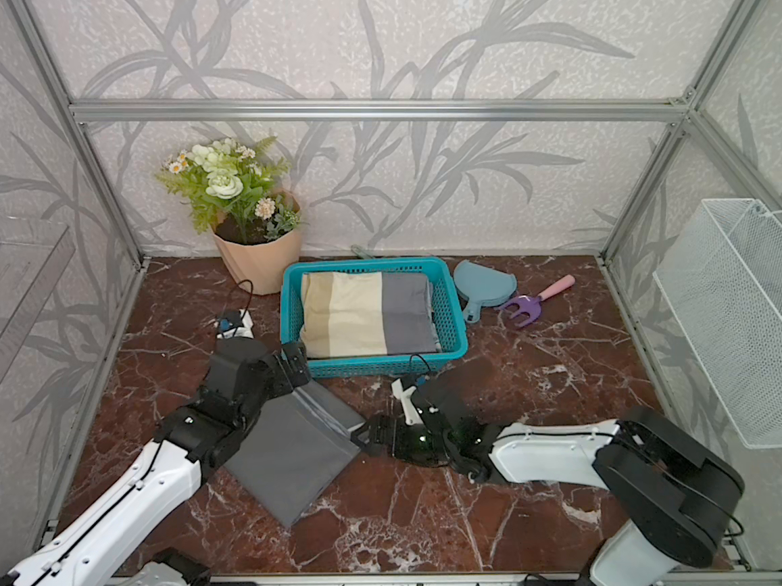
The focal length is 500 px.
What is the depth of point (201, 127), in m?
1.008
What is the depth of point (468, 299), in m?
1.126
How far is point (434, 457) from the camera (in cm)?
76.7
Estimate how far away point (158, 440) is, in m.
0.555
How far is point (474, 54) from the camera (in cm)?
91.2
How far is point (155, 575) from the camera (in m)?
0.621
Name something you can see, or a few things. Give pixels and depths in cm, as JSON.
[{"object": "pink handled brush", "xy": [566, 281], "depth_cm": 116.7}]
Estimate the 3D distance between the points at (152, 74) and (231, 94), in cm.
14.6
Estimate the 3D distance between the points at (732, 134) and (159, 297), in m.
1.192
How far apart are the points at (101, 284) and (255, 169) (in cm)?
47.3
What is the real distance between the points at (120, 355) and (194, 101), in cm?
54.7
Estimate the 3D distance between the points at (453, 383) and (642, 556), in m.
0.488
